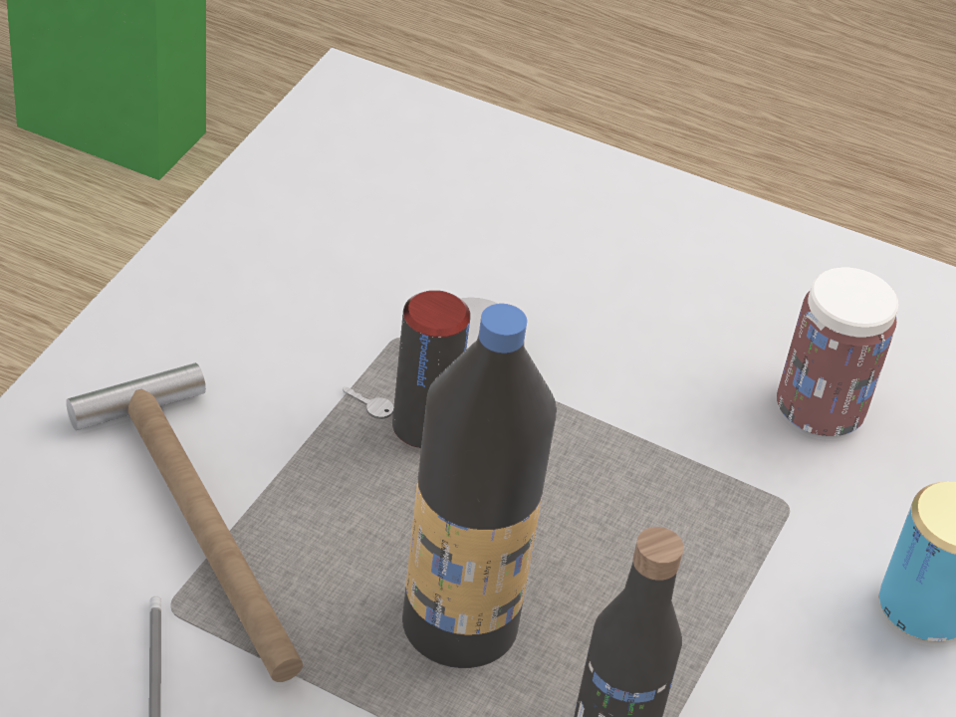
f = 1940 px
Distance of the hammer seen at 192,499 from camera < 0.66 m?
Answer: No.
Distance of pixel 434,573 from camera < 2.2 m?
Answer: Yes.
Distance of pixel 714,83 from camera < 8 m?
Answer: Yes.
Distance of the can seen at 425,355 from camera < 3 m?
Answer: Yes.
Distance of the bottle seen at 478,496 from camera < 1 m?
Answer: No.
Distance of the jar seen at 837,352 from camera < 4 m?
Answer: Yes.
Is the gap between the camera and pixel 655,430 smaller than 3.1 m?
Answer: Yes.
